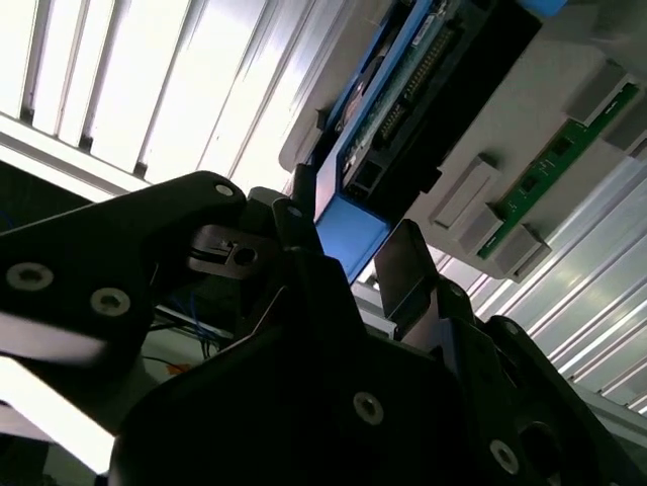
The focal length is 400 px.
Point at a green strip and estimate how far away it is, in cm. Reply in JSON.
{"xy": [576, 137], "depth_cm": 25.1}
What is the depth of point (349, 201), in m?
0.13
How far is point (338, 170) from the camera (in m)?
0.14
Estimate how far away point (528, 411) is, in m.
0.10
